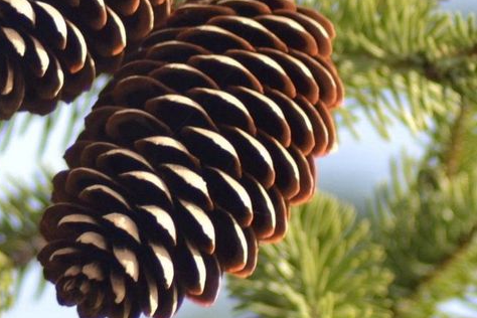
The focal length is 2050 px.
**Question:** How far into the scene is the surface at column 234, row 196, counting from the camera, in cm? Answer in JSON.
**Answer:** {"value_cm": 23.6}

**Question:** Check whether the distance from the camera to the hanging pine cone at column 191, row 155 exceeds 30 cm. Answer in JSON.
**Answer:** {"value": false}

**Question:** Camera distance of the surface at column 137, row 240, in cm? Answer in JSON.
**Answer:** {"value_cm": 22.9}

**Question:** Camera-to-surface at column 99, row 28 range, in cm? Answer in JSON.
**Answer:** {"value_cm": 24.0}

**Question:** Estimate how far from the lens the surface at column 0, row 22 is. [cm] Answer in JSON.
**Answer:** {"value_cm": 23.2}

